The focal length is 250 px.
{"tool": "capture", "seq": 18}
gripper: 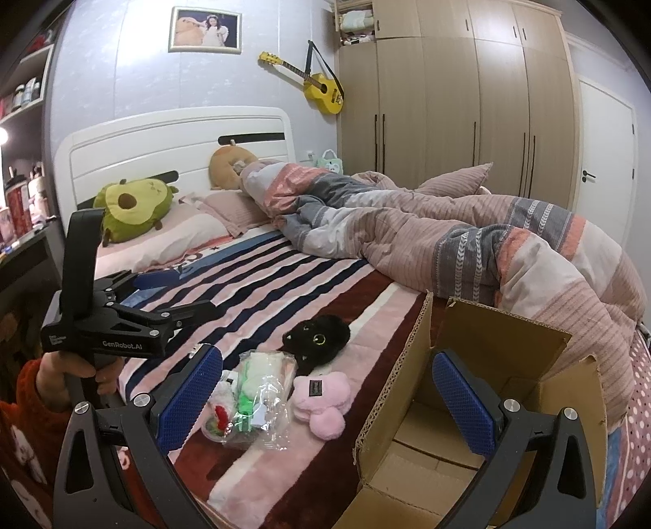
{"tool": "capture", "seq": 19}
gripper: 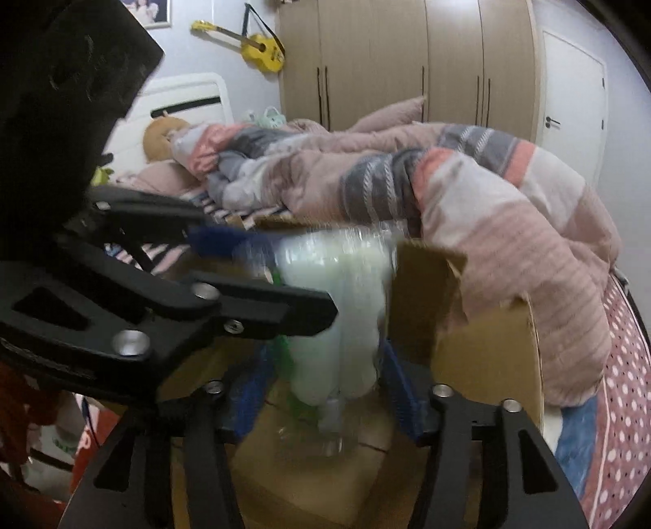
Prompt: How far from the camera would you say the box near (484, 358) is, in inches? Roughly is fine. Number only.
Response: 4

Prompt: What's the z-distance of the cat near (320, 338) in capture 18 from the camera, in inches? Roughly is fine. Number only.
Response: 15

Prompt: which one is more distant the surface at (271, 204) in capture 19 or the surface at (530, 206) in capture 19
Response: surface at (271, 204) in capture 19

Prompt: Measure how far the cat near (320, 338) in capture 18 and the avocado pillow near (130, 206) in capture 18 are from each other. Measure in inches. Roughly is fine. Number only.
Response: 34

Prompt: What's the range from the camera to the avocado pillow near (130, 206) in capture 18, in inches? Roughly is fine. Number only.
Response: 27

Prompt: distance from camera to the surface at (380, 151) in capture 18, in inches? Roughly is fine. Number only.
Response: 78

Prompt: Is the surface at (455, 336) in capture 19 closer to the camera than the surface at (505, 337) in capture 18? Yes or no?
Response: Yes

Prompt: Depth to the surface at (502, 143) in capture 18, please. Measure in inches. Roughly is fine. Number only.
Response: 52

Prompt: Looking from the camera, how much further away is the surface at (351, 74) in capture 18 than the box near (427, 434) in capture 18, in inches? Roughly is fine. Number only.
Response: 58

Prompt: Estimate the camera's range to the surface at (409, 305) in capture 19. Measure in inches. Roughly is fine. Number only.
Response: 5

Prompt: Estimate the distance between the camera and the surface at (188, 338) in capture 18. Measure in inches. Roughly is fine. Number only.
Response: 17

